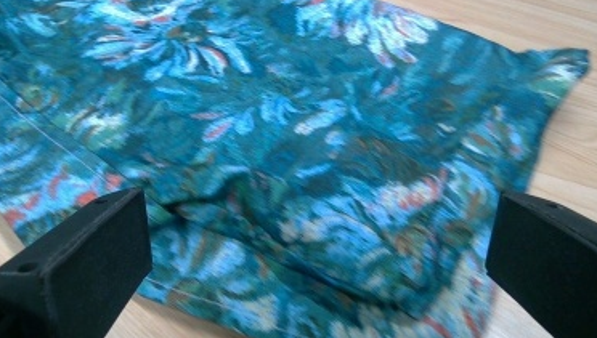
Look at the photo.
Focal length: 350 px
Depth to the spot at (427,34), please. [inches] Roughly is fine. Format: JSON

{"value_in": 8}

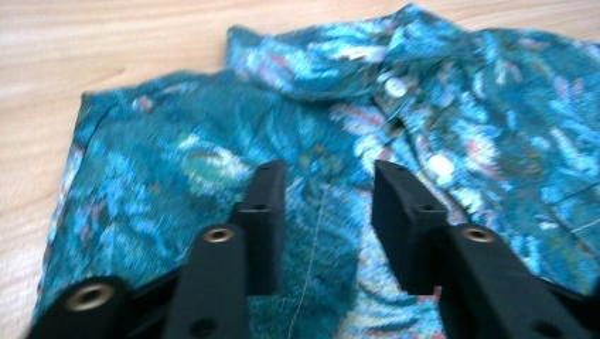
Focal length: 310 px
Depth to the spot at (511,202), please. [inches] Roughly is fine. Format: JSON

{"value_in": 6}

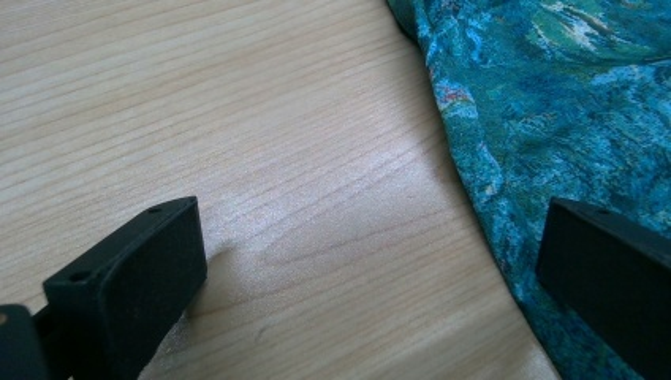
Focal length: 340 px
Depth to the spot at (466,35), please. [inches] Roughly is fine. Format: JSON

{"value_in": 5}

